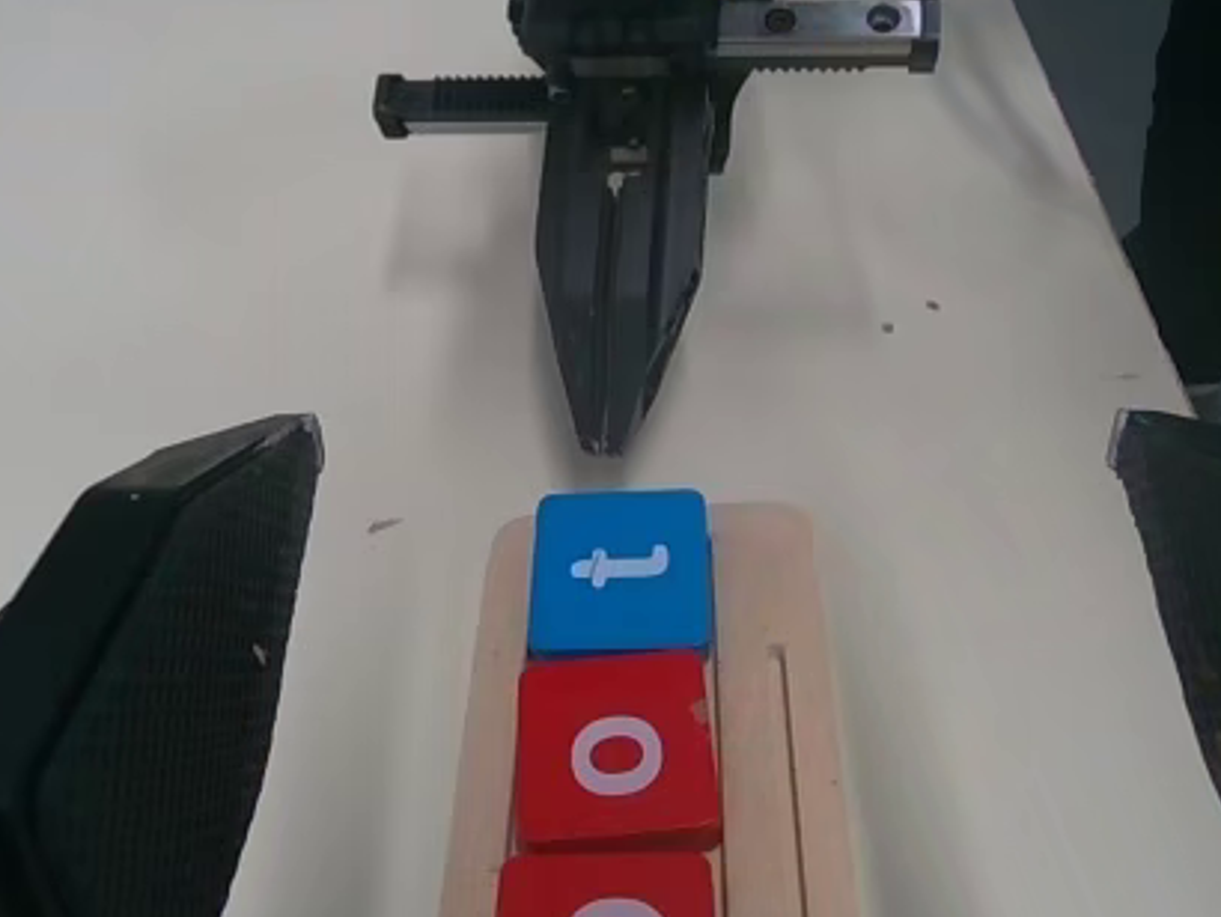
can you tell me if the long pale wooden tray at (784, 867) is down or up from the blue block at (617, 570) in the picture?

down

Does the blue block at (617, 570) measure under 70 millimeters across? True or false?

true

